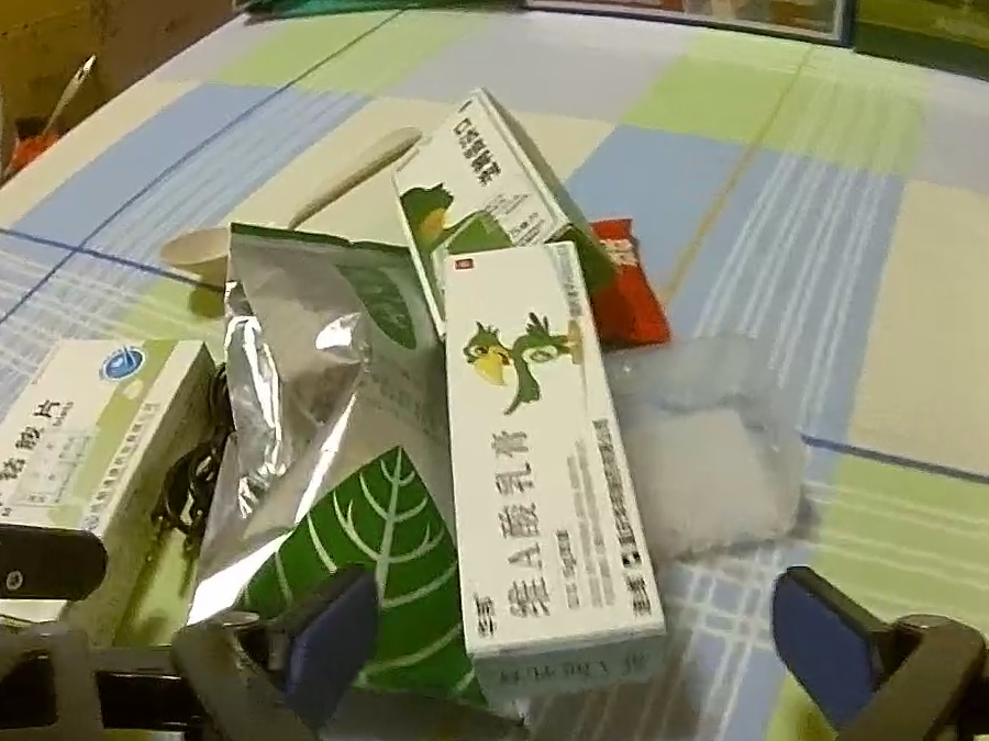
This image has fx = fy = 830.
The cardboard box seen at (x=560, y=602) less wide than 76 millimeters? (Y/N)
Y
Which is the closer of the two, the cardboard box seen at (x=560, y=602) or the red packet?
Closer: the cardboard box
